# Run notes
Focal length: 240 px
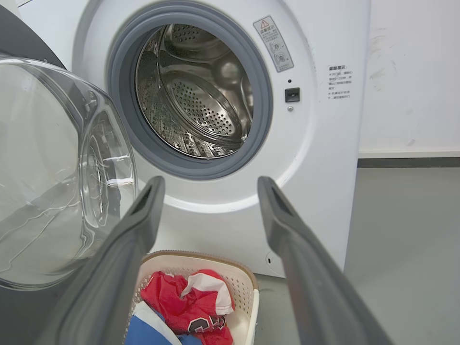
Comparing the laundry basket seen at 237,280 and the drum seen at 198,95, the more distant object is the drum.
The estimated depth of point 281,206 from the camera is 9 cm.
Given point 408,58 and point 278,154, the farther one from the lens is point 408,58.
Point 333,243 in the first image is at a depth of 51 cm.
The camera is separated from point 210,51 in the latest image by 73 cm.
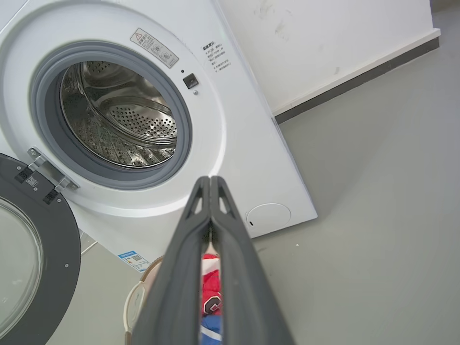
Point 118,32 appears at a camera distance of 37 cm.
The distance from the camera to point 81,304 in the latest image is 88 cm.
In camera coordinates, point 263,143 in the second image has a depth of 49 cm.
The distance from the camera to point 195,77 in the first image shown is 80 cm.
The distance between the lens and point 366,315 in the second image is 47 cm.
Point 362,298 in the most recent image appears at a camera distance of 49 cm.
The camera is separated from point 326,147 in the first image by 40 cm.
